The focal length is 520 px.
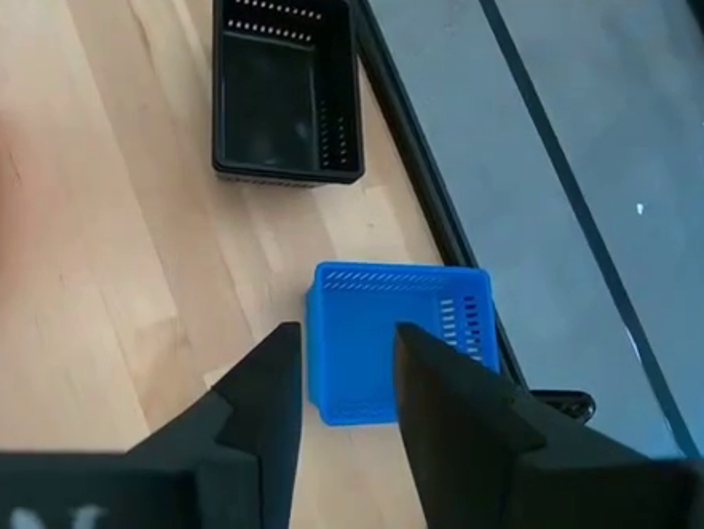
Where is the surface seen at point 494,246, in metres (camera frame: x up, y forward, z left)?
(0.053, 1.620, -0.422)

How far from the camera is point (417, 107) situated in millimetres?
1626

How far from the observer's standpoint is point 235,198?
0.413 meters

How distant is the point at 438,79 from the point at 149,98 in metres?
1.435

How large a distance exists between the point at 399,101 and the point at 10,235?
347 mm

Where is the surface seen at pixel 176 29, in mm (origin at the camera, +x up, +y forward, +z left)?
(200, 425, 149)

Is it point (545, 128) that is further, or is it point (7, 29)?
point (545, 128)

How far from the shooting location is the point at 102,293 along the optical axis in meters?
0.352

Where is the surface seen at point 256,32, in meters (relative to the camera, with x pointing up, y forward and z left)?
(0.196, 0.431, 0.082)

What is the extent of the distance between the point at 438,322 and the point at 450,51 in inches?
59.41

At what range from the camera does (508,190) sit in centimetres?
170.0

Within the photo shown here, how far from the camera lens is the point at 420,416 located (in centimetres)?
8.7

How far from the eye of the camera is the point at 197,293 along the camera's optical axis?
38.3 cm

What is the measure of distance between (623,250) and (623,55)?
810 mm

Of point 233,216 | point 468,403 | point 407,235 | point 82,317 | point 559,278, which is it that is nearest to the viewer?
point 468,403

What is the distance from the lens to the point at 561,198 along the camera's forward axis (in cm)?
178.8

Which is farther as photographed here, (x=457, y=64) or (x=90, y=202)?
(x=457, y=64)

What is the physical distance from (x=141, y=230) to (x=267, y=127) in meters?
0.134

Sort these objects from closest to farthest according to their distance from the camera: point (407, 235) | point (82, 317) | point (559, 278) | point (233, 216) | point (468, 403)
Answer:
point (468, 403) → point (82, 317) → point (233, 216) → point (407, 235) → point (559, 278)

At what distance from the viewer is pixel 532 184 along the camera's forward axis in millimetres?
1749

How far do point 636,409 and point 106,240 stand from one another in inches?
70.34

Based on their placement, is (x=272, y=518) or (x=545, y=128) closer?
(x=272, y=518)

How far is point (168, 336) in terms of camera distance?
1.202 ft
